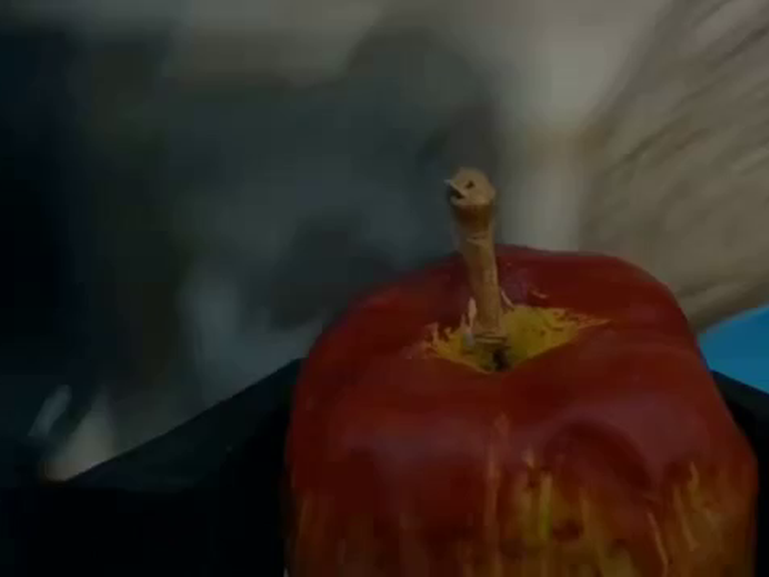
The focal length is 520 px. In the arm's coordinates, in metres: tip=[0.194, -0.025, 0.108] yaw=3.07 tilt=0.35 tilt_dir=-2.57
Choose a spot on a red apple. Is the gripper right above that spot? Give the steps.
Red apple: pixel (516, 425)
Going straight down, the gripper lands at: (501, 383)
Gap right in the image ≈ -0.016 m, ignoring height (the point only appears right of the landing spot because of the viewpoint)
Gap up in the image ≈ 0.010 m, ignoring height (the point only appears below the landing spot because of the viewpoint)
Image right, in the arm's axes = (cos(yaw), sin(yaw)) = (cos(3.07), sin(3.07)) = (-0.997, 0.072)
Image up, in the arm's axes = (-sin(yaw), cos(yaw)) = (-0.072, -0.997)
Move = gap right × image right + gap up × image up = -0.016 × (-0.997, 0.072) + 0.010 × (-0.072, -0.997) = (0.015, -0.011) m
Target = tip + move = (0.194, -0.025) + (0.015, -0.011) = (0.209, -0.036) m
Length of the move = √(0.015² + (-0.011)²) = 0.019 m
Lined up (within 0.02 m)? 0.019 < 0.02, so yes
